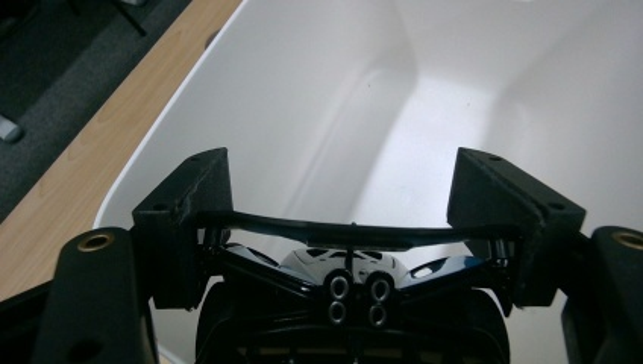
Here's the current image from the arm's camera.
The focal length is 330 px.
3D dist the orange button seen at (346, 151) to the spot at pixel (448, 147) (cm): not found
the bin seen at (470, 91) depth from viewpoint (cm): 27.5
